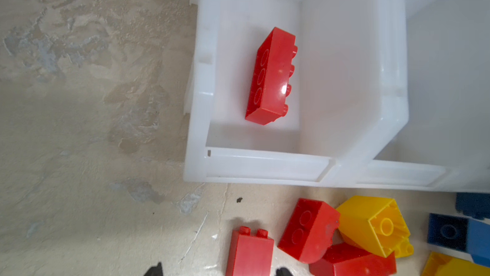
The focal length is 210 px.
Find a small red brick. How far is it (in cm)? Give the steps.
Pixel: (250, 261)
Opposite edges: (228, 256), (271, 262)
Size in pixels = sqrt((271 - 228)^2 + (262 - 256)^2) = 43 px
Real size ≈ 3.5 cm
Depth = focal length * real size / size in pixels = 210 * 3.5 / 43 = 17.1 cm
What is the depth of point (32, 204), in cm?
14.5
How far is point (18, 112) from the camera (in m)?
0.147
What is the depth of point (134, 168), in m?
0.162
